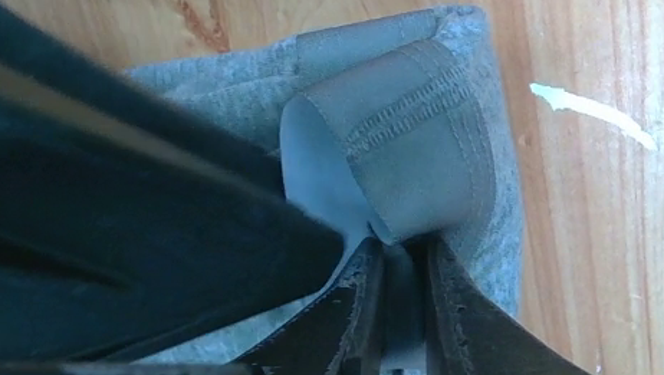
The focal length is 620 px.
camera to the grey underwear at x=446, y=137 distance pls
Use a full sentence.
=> The depth of the grey underwear at x=446, y=137 is 130 mm.
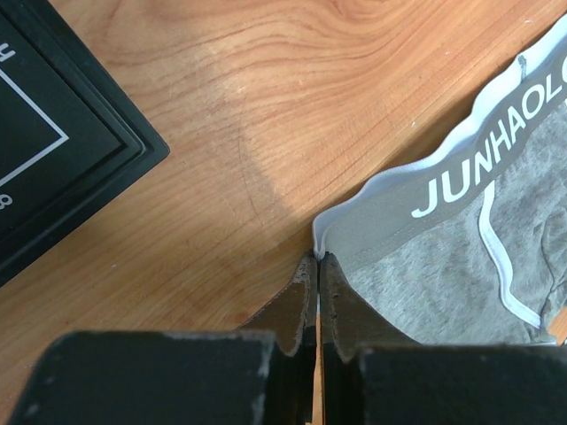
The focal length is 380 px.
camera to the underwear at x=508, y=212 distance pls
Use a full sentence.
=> The depth of the underwear at x=508, y=212 is 213 mm.
